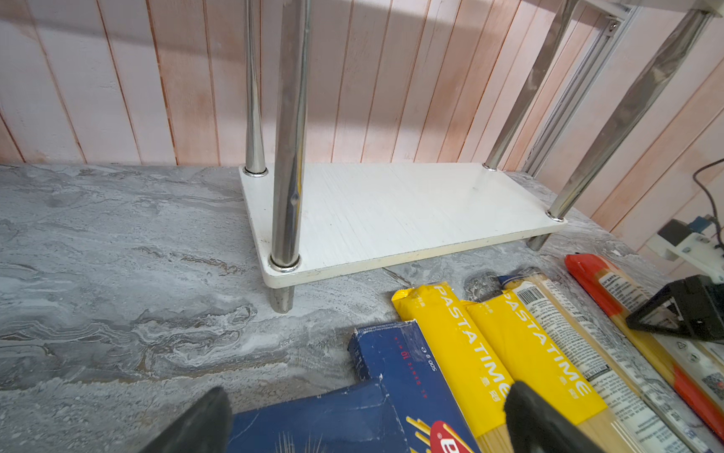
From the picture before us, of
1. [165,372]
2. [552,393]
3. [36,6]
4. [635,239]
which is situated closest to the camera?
[165,372]

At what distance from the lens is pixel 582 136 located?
0.743 metres

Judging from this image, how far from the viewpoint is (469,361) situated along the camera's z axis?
274 mm

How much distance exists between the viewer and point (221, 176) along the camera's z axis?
18.38 inches

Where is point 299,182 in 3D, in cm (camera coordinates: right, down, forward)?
(-4.8, -3.1, 21.9)

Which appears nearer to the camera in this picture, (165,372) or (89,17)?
(165,372)

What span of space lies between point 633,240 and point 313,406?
0.838 metres

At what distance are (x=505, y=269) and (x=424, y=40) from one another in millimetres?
418

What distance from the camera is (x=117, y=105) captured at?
42.6 centimetres

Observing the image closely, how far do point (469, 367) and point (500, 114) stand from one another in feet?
2.119

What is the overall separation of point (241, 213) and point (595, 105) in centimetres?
86.2

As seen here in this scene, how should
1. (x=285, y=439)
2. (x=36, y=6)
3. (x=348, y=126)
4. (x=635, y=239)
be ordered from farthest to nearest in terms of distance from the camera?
1. (x=635, y=239)
2. (x=348, y=126)
3. (x=36, y=6)
4. (x=285, y=439)

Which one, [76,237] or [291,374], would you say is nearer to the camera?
[291,374]

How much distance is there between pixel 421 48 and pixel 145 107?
0.479m

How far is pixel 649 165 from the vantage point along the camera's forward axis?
24.85 inches

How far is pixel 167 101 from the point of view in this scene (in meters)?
0.446

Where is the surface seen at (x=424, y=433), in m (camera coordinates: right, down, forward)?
(0.047, 0.146, 0.206)

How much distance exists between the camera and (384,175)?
0.451 m

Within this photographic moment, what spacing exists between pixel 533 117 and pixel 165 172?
854 millimetres

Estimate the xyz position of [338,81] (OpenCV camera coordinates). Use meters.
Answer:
(-0.042, -0.246, 0.527)

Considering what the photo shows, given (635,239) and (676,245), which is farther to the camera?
(635,239)

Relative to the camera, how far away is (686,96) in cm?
57.7

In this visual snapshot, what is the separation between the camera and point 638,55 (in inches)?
25.11
